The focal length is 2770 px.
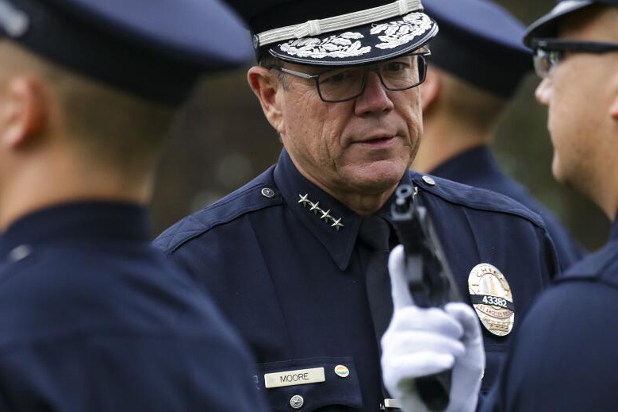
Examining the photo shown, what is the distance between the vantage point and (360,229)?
7.55 metres

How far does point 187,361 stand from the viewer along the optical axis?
14.4ft

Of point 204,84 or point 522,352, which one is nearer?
point 522,352

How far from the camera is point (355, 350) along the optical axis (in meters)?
7.16

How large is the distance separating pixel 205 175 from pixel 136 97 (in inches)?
699

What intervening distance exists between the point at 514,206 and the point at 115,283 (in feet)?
12.3

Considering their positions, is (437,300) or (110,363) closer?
(110,363)

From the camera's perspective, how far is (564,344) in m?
5.15

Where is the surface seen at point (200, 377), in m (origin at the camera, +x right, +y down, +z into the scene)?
(-0.17, 0.27, 4.39)

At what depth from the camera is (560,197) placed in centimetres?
1968

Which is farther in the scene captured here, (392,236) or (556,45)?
(392,236)

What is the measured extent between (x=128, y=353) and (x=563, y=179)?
1794 millimetres

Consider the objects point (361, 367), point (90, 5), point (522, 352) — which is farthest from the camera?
point (361, 367)

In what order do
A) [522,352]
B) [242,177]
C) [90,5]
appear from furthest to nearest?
[242,177] → [522,352] → [90,5]

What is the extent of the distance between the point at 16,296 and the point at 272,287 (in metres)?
3.05

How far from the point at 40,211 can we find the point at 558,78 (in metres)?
1.70

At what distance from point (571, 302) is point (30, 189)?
4.15 ft

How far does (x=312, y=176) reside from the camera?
25.3 feet

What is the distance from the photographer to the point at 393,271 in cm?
586

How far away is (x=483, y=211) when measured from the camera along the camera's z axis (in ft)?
25.9

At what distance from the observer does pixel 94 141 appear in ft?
14.5

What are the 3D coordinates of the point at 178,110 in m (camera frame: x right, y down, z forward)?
(-0.22, -0.16, 4.69)

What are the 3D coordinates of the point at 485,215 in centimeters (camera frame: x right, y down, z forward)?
(50, 3, 787)
